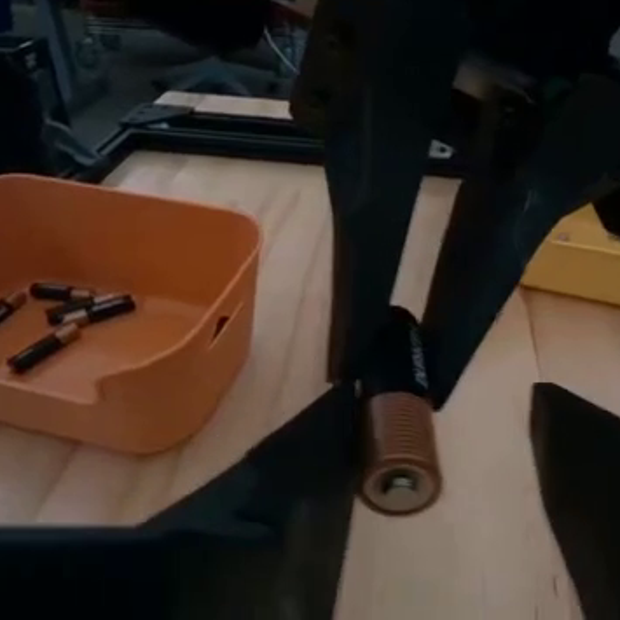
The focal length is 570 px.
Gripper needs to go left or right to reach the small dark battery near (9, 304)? left
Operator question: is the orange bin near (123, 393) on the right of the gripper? no
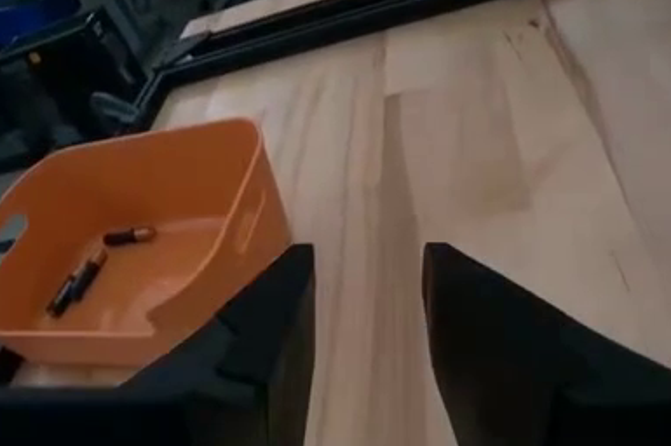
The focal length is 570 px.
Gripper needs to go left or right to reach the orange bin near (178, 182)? left
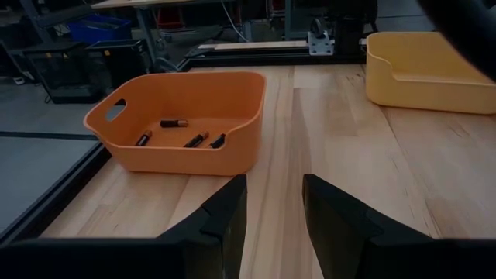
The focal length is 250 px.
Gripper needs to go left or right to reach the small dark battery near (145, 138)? left
